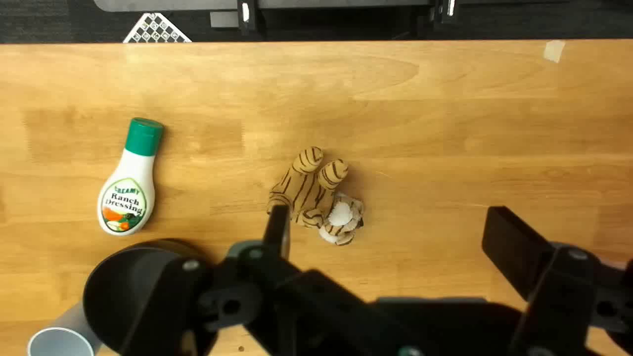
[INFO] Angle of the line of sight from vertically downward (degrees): 16
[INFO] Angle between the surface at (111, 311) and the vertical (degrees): 20
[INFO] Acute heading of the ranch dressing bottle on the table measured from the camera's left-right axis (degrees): 70
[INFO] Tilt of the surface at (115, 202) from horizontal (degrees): 3
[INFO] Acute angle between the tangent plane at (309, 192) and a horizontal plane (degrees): 32
